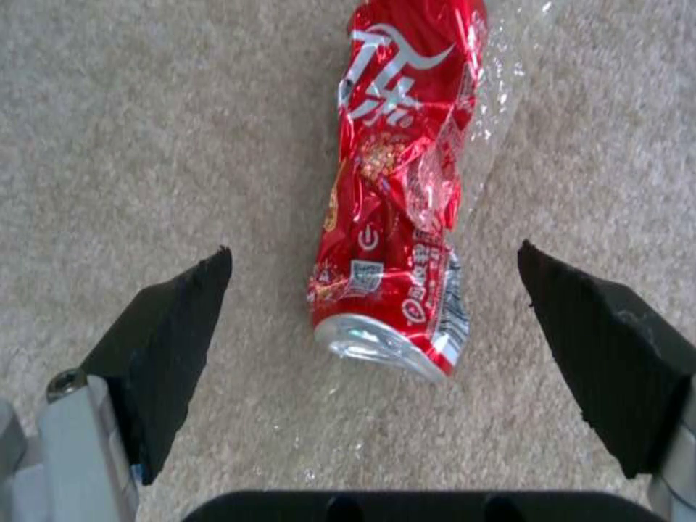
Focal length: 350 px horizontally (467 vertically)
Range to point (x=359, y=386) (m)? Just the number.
0.194
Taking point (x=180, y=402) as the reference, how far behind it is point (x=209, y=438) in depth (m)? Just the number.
0.094
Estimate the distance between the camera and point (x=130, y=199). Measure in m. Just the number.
0.183
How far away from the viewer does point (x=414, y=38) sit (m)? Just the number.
0.161
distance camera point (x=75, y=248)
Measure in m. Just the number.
0.179
